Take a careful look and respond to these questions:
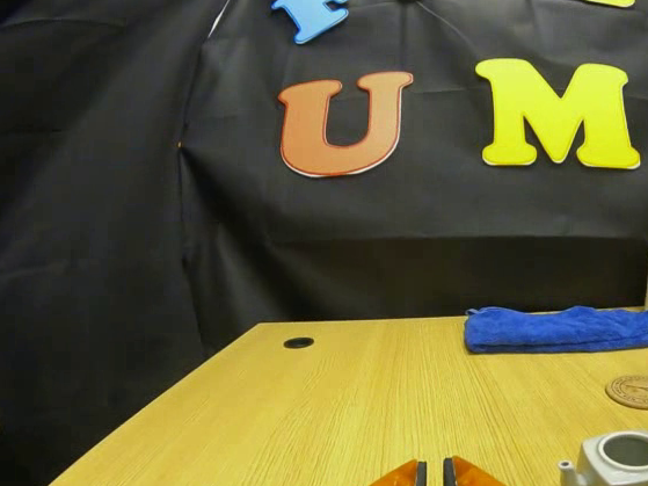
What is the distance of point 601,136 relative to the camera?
0.560m

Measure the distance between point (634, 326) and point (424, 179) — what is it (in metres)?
0.486

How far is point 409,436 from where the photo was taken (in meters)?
0.283

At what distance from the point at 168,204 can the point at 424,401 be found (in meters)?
0.731

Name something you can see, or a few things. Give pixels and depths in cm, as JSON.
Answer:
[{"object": "coaster", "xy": [635, 391], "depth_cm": 26.6}, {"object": "open teapot", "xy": [625, 473], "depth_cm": 11.3}, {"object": "table", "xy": [304, 432], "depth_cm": 31.3}]

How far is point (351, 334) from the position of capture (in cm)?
63.4

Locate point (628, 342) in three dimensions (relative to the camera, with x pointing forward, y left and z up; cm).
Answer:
(37.9, -43.1, -14.9)

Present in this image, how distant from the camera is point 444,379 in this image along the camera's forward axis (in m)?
0.400

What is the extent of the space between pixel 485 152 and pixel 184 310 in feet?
2.436

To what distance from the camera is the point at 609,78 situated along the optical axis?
0.543 metres

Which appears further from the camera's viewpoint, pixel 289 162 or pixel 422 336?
pixel 289 162

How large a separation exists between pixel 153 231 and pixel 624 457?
0.881 metres

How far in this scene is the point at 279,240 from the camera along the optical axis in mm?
791

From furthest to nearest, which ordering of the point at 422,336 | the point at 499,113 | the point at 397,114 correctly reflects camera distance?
the point at 397,114 → the point at 499,113 → the point at 422,336

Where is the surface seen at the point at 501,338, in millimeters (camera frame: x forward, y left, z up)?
(467, -251, -152)

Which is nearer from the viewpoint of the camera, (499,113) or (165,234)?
(499,113)

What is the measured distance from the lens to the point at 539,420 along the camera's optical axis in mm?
267

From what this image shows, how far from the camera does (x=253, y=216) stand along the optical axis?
806 mm
